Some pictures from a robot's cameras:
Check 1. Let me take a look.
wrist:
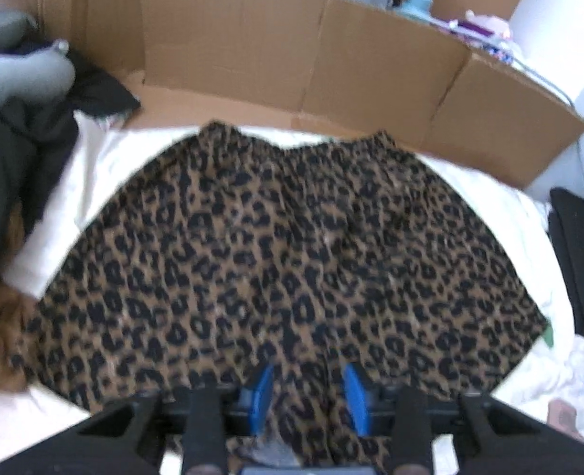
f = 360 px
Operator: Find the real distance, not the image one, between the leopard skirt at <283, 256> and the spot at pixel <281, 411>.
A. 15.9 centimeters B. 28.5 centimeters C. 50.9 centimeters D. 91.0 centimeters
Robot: A
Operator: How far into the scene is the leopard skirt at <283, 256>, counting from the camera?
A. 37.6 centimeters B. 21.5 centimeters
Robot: A
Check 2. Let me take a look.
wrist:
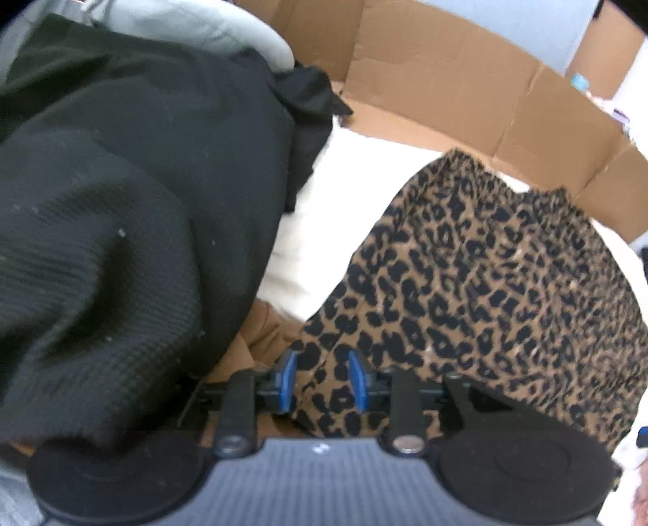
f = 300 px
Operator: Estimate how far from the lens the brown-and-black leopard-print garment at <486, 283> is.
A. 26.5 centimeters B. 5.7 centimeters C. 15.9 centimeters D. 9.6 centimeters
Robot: A
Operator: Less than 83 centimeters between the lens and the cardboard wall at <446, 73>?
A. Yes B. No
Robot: A
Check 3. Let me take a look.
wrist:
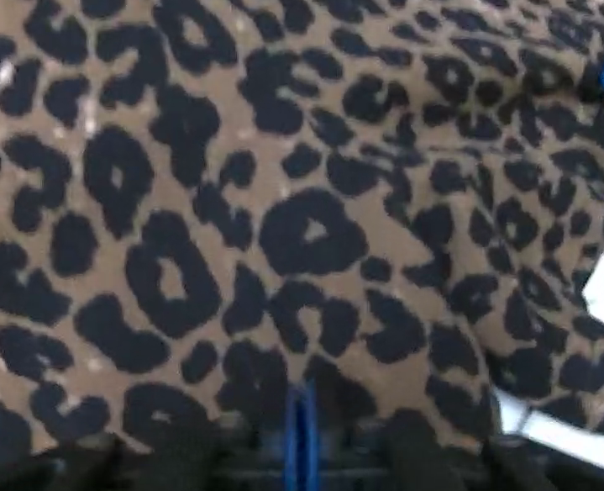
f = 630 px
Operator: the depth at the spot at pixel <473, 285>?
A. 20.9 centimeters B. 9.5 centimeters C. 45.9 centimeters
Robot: A
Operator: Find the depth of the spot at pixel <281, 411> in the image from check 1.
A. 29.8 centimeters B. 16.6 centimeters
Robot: A
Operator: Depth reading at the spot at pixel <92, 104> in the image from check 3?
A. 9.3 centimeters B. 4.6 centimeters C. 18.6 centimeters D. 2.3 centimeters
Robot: C
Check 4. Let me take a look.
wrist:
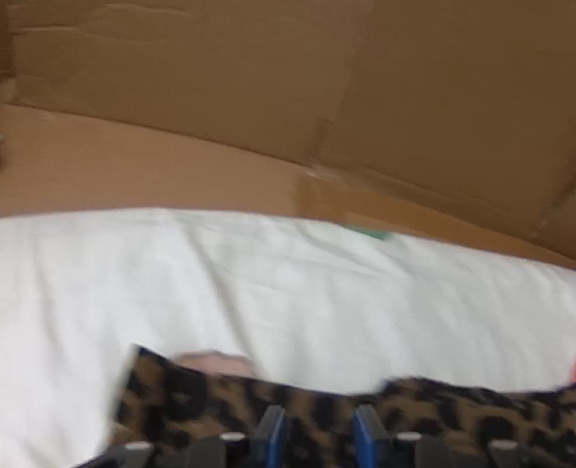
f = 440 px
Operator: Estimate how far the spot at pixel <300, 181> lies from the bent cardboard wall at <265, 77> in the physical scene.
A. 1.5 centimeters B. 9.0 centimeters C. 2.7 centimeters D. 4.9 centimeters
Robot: B
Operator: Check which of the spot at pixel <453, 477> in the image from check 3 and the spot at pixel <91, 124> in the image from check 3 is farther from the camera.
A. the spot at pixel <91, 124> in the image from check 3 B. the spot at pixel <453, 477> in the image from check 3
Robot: A
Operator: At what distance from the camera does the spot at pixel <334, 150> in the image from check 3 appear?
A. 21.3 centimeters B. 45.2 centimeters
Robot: A
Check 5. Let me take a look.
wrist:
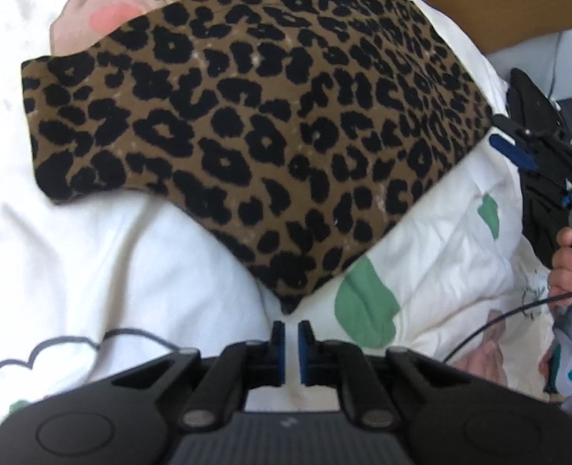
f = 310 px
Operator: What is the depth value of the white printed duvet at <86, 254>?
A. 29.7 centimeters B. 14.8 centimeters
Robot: B
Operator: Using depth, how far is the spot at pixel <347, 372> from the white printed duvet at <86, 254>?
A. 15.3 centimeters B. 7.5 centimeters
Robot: A
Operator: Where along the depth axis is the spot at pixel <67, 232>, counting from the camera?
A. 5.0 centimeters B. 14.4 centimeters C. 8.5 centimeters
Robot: B
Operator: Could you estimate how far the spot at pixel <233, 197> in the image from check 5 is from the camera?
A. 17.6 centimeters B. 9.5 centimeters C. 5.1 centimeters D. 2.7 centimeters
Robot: A
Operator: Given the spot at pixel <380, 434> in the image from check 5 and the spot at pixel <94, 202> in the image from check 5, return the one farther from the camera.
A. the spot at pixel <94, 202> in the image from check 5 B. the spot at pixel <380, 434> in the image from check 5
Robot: A
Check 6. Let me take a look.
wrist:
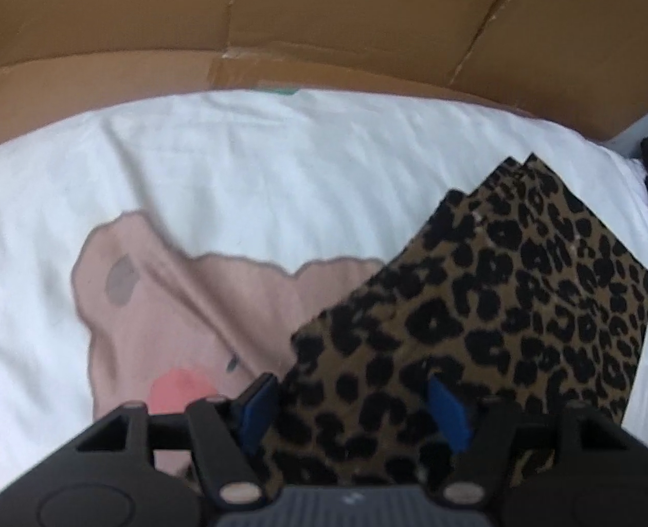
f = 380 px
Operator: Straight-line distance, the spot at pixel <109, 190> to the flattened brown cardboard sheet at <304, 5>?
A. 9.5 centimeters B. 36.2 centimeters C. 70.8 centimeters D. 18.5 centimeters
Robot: D
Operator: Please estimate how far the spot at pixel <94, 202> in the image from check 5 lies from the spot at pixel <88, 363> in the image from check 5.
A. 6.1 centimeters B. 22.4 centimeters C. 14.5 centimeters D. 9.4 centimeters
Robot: D
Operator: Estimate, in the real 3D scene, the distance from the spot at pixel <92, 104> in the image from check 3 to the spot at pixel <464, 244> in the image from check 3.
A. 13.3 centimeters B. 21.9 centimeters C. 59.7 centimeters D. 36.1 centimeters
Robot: A
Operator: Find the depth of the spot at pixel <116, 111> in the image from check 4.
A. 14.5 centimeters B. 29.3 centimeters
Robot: B
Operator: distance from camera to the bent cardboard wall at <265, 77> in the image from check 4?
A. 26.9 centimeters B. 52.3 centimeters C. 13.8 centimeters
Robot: A
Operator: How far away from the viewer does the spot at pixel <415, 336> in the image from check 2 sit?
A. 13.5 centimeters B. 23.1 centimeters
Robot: B
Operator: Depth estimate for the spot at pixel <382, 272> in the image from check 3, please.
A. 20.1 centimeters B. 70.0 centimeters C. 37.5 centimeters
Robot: A
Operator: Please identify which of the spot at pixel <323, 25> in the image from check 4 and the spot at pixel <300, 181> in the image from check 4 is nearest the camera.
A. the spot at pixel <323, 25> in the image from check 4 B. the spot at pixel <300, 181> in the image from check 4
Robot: A
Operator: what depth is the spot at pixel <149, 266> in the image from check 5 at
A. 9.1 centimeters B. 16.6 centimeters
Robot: B
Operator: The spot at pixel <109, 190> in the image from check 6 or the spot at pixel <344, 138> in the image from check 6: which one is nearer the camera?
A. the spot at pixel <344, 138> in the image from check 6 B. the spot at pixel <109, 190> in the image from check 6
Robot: B
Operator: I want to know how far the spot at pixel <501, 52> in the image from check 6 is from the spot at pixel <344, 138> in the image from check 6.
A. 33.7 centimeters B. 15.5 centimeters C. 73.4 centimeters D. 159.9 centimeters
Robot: B
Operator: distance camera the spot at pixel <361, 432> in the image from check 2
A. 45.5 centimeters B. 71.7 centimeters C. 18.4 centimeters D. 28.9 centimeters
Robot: C
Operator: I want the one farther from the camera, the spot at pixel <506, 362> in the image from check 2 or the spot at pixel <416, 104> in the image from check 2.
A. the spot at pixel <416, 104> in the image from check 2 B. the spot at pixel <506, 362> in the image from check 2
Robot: A
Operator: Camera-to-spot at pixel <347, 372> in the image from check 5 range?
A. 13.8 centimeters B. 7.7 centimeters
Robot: B
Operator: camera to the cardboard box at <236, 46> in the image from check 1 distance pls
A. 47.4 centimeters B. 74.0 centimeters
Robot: A
